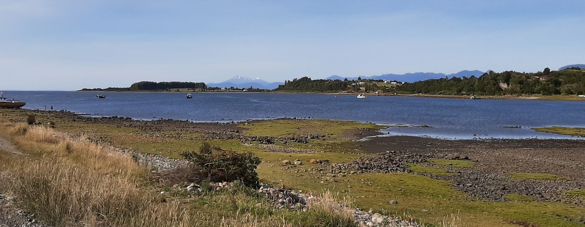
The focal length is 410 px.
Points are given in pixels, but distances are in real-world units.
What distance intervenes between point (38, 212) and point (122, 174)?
462 cm

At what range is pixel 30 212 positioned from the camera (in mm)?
8227

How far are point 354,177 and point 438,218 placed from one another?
7088mm

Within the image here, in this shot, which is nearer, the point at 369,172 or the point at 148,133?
the point at 369,172

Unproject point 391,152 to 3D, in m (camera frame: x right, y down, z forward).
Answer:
(7.01, 2.73, 28.73)

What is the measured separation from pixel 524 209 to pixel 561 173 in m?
9.53

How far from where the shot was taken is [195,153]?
1422 cm

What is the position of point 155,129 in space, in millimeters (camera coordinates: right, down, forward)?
(-14317, 1708, 42406)

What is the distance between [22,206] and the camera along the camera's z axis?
8.40 metres

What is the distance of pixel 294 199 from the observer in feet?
39.4

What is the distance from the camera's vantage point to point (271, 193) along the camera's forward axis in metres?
12.5

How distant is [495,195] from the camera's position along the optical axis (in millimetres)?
16047

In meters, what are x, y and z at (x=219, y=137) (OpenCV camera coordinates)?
(-6.48, 2.13, 36.09)

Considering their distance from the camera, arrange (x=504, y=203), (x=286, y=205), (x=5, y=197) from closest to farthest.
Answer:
(x=5, y=197)
(x=286, y=205)
(x=504, y=203)

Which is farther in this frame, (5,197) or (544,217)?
(544,217)

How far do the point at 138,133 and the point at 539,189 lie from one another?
30822mm

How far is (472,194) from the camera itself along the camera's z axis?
16062 mm

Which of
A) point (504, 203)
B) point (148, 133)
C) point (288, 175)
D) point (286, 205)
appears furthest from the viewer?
point (148, 133)

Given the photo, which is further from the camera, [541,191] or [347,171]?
[347,171]

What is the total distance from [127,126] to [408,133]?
31782 millimetres

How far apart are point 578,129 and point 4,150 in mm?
57496

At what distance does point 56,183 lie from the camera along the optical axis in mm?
9047

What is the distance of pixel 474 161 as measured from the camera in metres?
24.8
